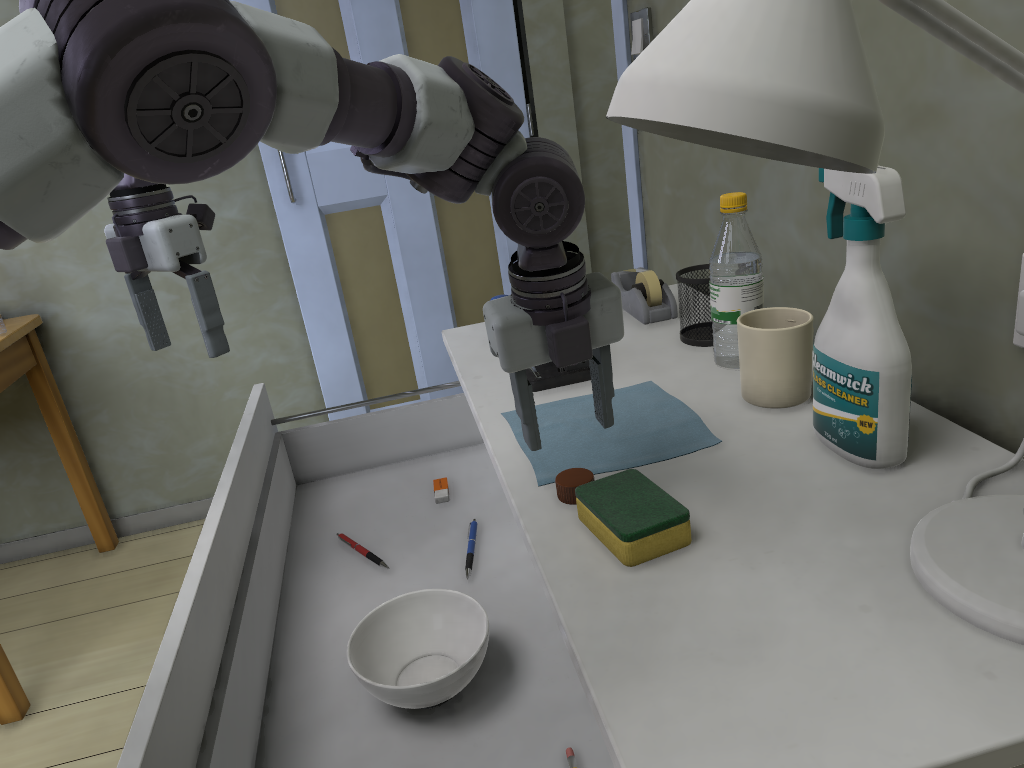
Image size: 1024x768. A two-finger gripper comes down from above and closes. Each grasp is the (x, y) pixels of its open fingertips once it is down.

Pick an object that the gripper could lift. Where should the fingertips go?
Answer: [[346, 561], [376, 544]]

